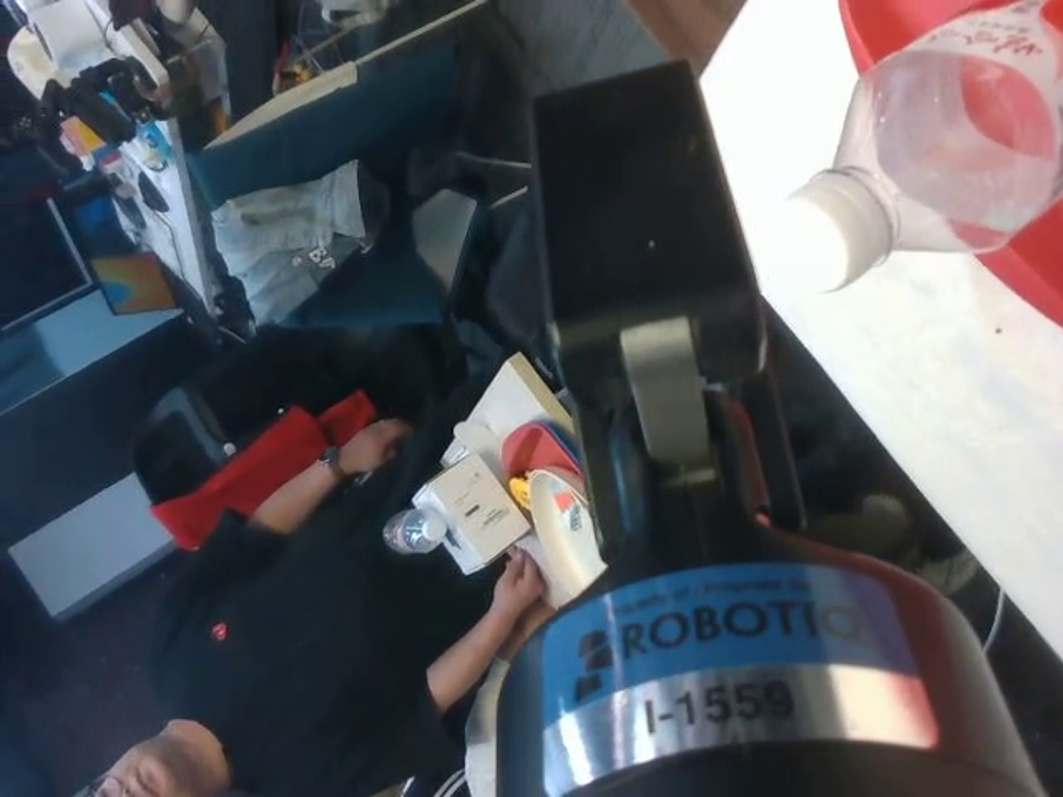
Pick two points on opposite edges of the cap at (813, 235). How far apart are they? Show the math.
Physical size ≈ 3.1 cm
Edge pixels: (787, 200), (848, 281)
Size in pixels = √((848 − 787)² + (281 − 200)²) = 101 px
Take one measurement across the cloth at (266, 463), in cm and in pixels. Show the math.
Physical size ≈ 54.3 cm
Edge pixels: (171, 532), (364, 395)
Size in pixels = √((364 − 171)² + (532 − 395)²) = 237 px
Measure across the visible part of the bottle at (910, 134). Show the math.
Physical size ≈ 6.2 cm
Edge pixels: (891, 55), (939, 250)
Size in pixels = √((939 − 891)² + (250 − 55)²) = 201 px
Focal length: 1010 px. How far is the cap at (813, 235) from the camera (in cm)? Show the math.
Depth = focal length × physical size ÷ size in pixels = 1010 × 3.1 ÷ 101 = 31.0 cm
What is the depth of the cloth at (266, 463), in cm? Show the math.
Depth = focal length × physical size ÷ size in pixels = 1010 × 54.3 ÷ 237 = 231.4 cm
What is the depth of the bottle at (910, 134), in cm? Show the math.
Depth = focal length × physical size ÷ size in pixels = 1010 × 6.2 ÷ 201 = 31.2 cm
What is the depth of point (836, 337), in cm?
68.5
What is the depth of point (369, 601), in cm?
174.7
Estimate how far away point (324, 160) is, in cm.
196.7
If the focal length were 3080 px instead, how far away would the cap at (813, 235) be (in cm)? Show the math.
Depth = focal length × physical size ÷ size in pixels = 3080 × 3.1 ÷ 101 = 94.5 cm
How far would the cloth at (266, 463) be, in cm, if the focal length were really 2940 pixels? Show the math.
Depth = focal length × physical size ÷ size in pixels = 2940 × 54.3 ÷ 237 = 673.6 cm
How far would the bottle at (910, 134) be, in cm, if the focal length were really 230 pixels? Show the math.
Depth = focal length × physical size ÷ size in pixels = 230 × 6.2 ÷ 201 = 7.1 cm
